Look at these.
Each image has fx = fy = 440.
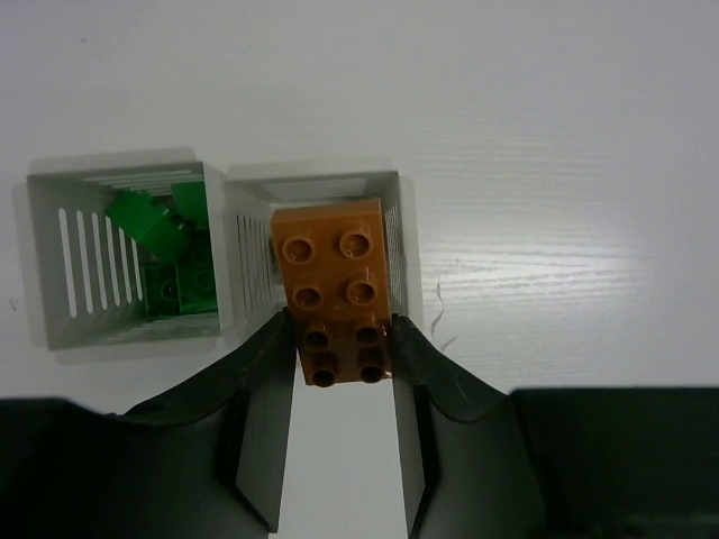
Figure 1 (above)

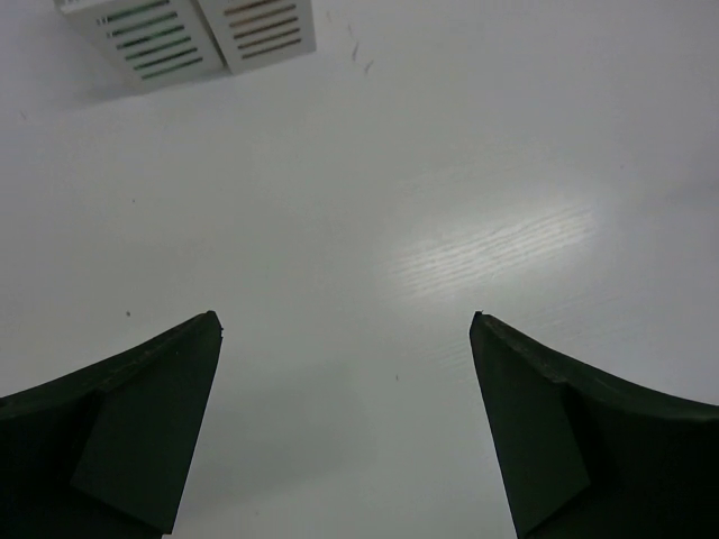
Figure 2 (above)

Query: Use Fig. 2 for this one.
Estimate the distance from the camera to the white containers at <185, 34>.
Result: 31.4cm.
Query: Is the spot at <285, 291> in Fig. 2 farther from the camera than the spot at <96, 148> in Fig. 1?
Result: Yes.
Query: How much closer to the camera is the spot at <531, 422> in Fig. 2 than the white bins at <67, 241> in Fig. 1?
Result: 10.5cm.
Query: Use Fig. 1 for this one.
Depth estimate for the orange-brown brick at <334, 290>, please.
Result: 13.3cm.
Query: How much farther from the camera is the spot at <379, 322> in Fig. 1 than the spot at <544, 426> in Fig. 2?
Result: 4.7cm.
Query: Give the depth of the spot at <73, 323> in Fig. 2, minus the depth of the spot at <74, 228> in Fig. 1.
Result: 13.3cm.
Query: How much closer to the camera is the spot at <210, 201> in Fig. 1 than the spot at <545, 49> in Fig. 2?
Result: 19.9cm.
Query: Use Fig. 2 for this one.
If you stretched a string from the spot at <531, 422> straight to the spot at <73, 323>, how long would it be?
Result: 35.8cm.
